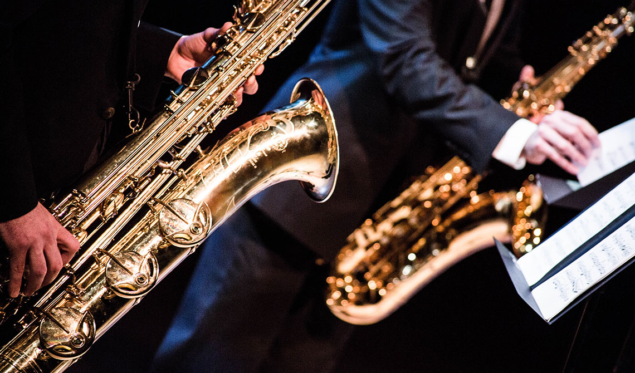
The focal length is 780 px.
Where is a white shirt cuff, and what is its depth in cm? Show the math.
Location: (514, 143)
Edge pixels: (504, 163), (527, 119)
Apparent size = √((527 − 504)² + (163 − 119)²) = 50 px
Real size ≈ 7.4 cm
Depth = focal length × real size ÷ apparent size = 780 × 7.4 ÷ 50 = 115.4 cm
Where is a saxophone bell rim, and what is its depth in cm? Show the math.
Location: (334, 158)
Edge pixels: (311, 78), (327, 199)
Apparent size = √((327 − 311)² + (199 − 78)²) = 122 px
Real size ≈ 16.9 cm
Depth = focal length × real size ÷ apparent size = 780 × 16.9 ÷ 122 = 108.0 cm
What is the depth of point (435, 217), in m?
1.46
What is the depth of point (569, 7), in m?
1.50
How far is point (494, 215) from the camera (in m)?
1.44
